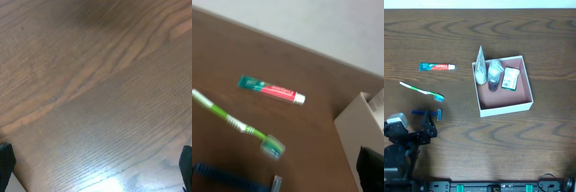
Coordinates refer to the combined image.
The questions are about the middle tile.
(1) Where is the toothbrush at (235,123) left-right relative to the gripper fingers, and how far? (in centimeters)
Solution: 5.9 cm to the left
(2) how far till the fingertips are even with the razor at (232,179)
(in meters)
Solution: Roughly 0.087 m
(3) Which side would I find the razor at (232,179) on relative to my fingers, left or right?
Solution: Left
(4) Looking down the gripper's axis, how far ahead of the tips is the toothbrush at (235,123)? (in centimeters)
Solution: Roughly 17.0 cm
